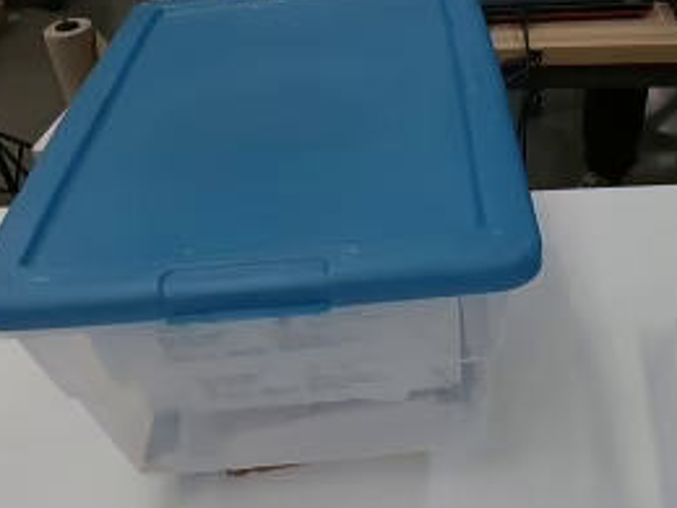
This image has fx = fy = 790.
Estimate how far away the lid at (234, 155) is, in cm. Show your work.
True size: about 29.3 cm
Opposite edges: (32, 172), (512, 132)
Size in the image = sqrt((512 - 32)^2 + (172 - 132)^2) = 482 px
Distance from the camera = focal length * true size / size in the image = 790 * 29.3 / 482 = 48.0 cm
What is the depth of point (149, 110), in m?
0.562
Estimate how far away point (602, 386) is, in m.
0.597
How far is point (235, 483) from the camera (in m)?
0.563
